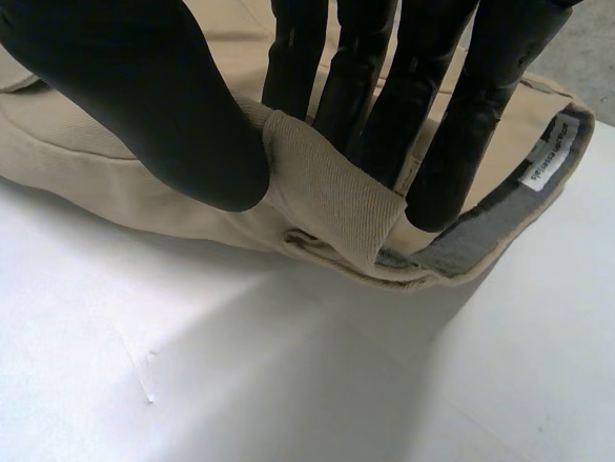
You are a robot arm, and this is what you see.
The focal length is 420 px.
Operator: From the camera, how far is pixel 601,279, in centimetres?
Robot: 23.6
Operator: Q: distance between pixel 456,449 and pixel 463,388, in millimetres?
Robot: 25
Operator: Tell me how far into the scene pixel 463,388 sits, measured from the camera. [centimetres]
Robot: 16.9
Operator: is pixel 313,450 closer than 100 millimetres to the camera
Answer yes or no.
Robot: no
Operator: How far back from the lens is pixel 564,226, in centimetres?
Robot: 27.4
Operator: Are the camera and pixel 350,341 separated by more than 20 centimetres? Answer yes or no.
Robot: no
